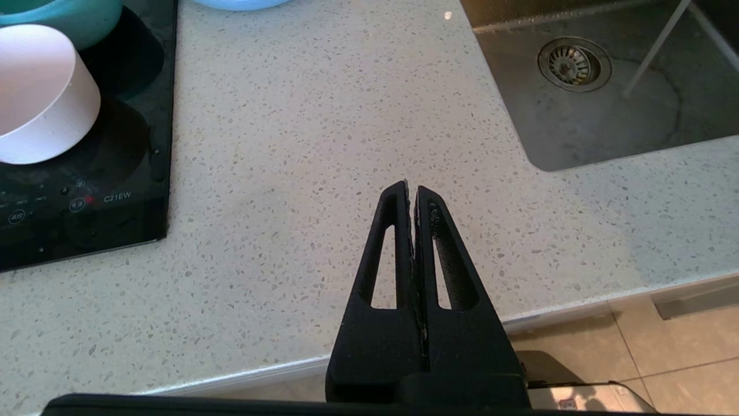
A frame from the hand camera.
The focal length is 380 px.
What's the depth to the spot at (134, 85)?
0.346m, roughly.
Estimate the distance from the camera to the spot at (282, 362).
About 0.247m.
Depth reading at the spot at (143, 338)?
About 0.259m.
The spot at (107, 337): more than 0.5m from the lens or not? Return a boolean.
false
Let me check the distance from the spot at (143, 338) to the spot at (476, 224).
0.252m or so.
Is the spot at (321, 106) nearer the camera than the spot at (476, 224), or is it the reverse?
The spot at (476, 224) is closer to the camera.
